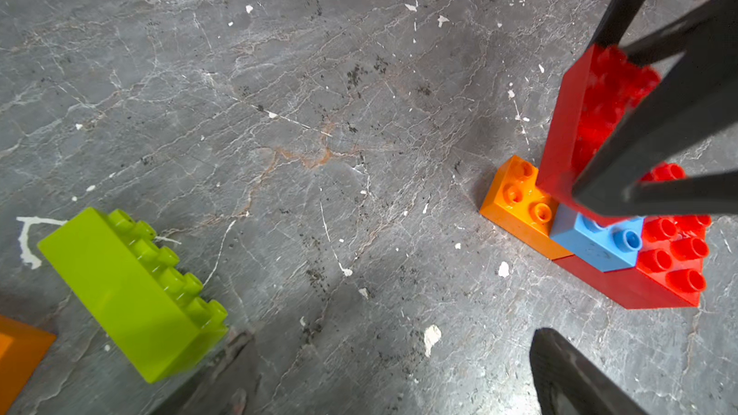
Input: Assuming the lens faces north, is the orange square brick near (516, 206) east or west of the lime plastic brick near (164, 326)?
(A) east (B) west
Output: A
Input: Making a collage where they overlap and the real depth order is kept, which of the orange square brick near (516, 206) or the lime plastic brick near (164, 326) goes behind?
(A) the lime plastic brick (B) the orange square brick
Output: B
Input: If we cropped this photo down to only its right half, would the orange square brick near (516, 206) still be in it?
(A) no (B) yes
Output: B
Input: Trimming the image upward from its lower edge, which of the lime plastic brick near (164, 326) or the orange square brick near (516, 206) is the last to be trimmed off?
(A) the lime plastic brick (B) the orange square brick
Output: B
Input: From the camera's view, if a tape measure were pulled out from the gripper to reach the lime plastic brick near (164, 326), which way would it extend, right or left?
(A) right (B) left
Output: B
